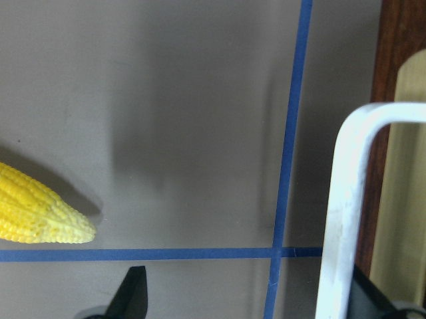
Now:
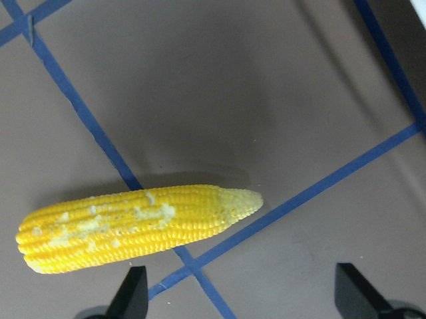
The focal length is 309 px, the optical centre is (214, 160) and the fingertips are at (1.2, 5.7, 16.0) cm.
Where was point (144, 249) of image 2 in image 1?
out of view
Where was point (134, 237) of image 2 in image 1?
out of view
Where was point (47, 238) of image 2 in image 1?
out of view
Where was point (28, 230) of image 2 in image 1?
out of view
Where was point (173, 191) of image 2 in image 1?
[6, 174]
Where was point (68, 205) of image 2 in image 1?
out of view
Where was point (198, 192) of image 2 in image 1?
[32, 191]
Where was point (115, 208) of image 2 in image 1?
out of view
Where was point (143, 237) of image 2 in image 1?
out of view
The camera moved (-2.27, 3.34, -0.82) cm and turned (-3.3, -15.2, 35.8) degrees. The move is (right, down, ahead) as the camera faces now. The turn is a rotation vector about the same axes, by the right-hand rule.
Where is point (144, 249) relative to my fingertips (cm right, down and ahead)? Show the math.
Match in image 1: out of view, so can't triangulate
Depth ≈ 22.8 cm
Right of the camera = (x − centre x) × depth ÷ focal length = (144 − 214) × 22.8 ÷ 309 = -5.2 cm
Down from the camera = (y − centre y) × depth ÷ focal length = (249 − 160) × 22.8 ÷ 309 = 6.6 cm
From the fingertips = (right, down, depth) − fingertips = (-5.2, 6.6, 22.8) − (1.2, 5.7, 16.0) = (-6.4, 0.9, 6.8) cm
Between the fingers? no
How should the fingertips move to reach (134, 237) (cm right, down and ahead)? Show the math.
Match in image 1: out of view, so can't triangulate
Depth ≈ 22.2 cm
Right of the camera = (x − centre x) × depth ÷ focal length = (134 − 214) × 22.2 ÷ 309 = -5.7 cm
Down from the camera = (y − centre y) × depth ÷ focal length = (237 − 160) × 22.2 ÷ 309 = 5.5 cm
From the fingertips = (right, down, depth) − fingertips = (-5.7, 5.5, 22.2) − (1.2, 5.7, 16.0) = (-6.9, -0.2, 6.2) cm
Between the fingers? no
